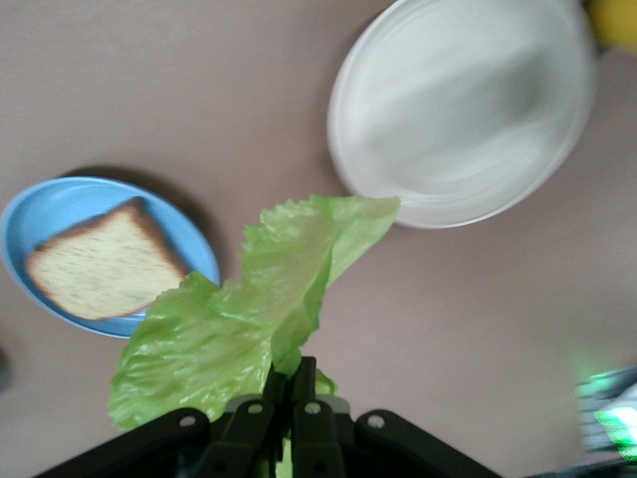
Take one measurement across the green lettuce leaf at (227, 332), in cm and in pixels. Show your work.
Actual span ≈ 14.6 cm
Edges: (115, 424), (393, 198)
Span in pixels = sqrt((393 - 115)^2 + (424 - 198)^2) = 358 px
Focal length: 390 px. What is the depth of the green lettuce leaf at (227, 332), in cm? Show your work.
Distance = focal length * actual span / span in pixels = 390 * 14.6 / 358 = 15.9 cm
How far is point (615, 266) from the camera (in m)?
0.427
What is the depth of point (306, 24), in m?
0.284
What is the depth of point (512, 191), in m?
0.344
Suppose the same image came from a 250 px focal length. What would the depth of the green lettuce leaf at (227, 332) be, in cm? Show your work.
Distance = focal length * actual span / span in pixels = 250 * 14.6 / 358 = 10.2 cm
